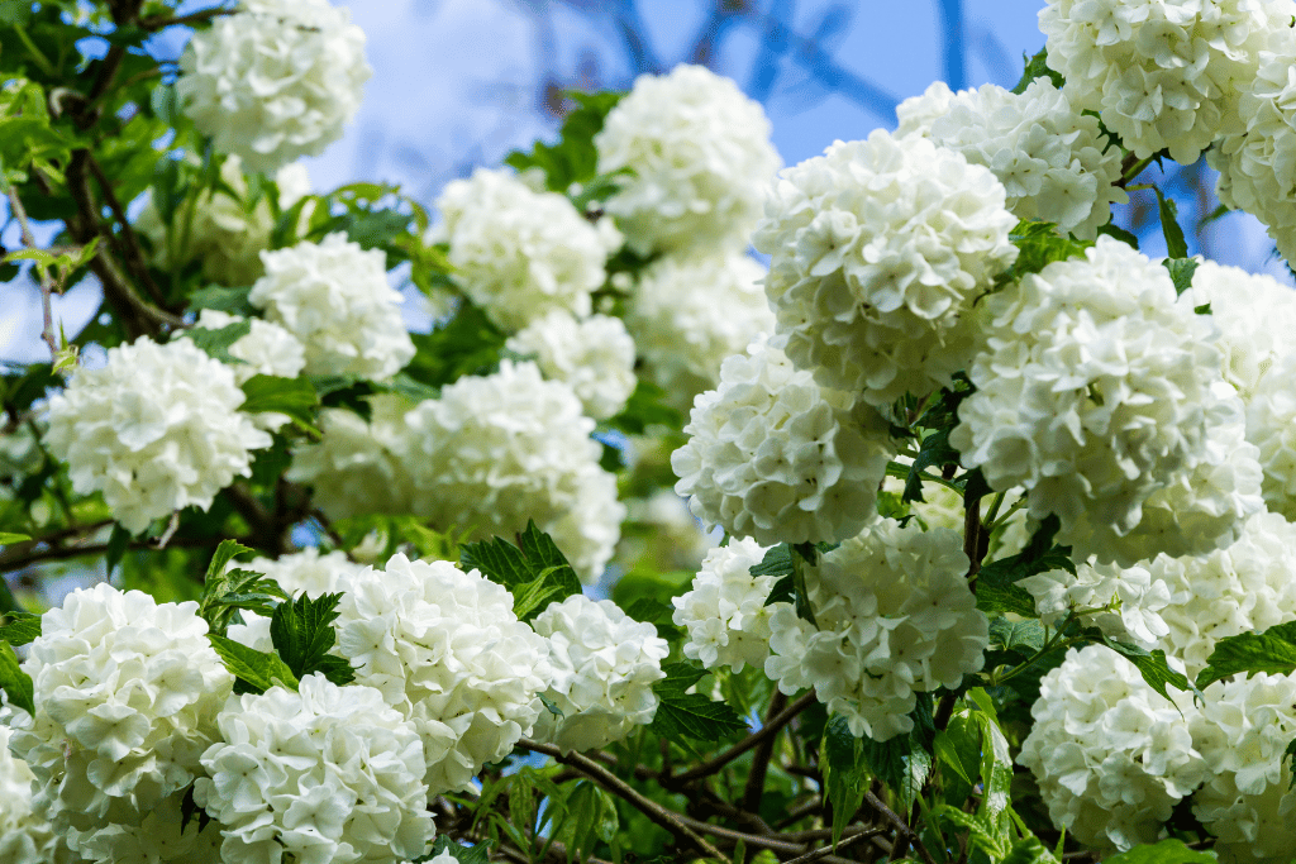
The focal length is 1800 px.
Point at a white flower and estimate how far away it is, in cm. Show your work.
Pixel: (882, 262)
Edges: (844, 388), (919, 138)
Size in pixels = √((919 − 844)² + (388 − 138)²) = 261 px
Real size ≈ 7.2 cm
Distance from the camera = focal length × real size ÷ size in pixels = 1800 × 7.2 ÷ 261 = 49.7 cm
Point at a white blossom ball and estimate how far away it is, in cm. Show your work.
Pixel: (1095, 397)
Edges: (1072, 261), (1127, 563)
Size in pixels = √((1127 − 1072)² + (563 − 261)²) = 307 px
Real size ≈ 8.1 cm
Distance from the camera = focal length × real size ÷ size in pixels = 1800 × 8.1 ÷ 307 = 47.5 cm
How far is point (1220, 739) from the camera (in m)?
0.601
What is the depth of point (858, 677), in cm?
52.4
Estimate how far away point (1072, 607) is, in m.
0.558
